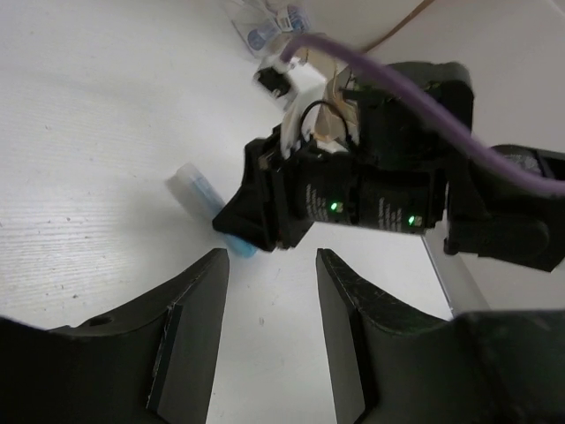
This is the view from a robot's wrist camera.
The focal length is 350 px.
depth from camera for the spot at column 108, row 314
Answer: 3.2 in
I want to know how far the spot at column 35, row 187 is from the camera.
Answer: 10.4 in
Give me the range from the camera to the spot at column 551, row 278.
Answer: 25.1 in
From this vantage point, how far off is the spot at column 407, row 253?
Answer: 25.6 in
Tell me the distance between the camera and the spot at column 157, row 203.
Answer: 13.1 in
I want the one farther from the camera, the spot at column 130, row 129 or the spot at column 438, row 101.
Answer: the spot at column 130, row 129
